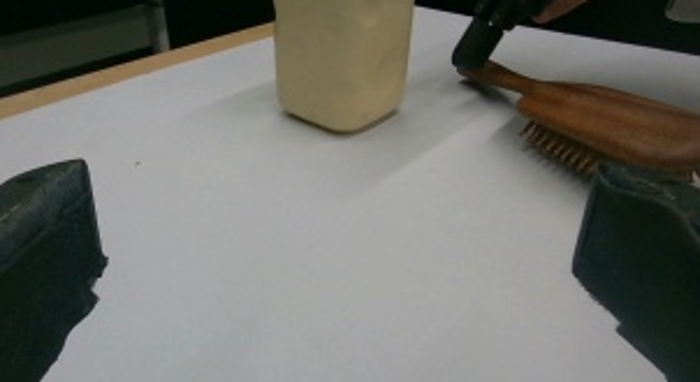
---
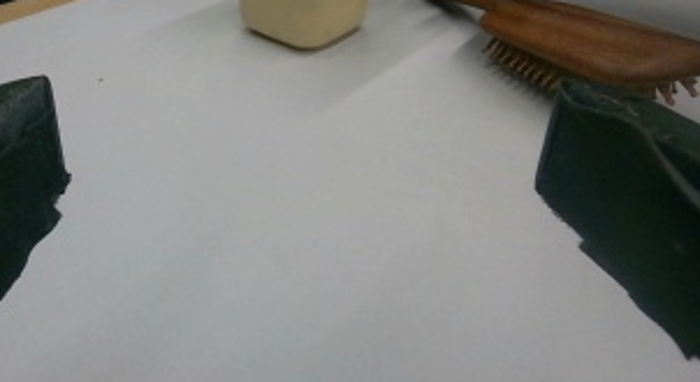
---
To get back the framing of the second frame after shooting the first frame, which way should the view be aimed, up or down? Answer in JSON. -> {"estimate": "down"}
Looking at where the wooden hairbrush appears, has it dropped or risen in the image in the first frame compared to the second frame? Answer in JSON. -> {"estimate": "dropped"}
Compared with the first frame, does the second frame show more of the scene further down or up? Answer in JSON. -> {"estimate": "down"}
